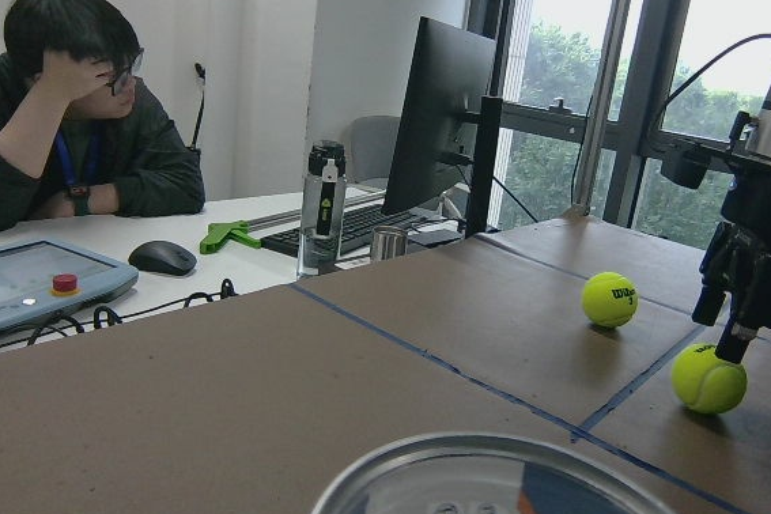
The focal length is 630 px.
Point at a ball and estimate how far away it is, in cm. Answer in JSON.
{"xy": [709, 384], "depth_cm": 58.3}
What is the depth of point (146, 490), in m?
0.41
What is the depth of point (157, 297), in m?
0.93
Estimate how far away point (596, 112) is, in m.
1.30
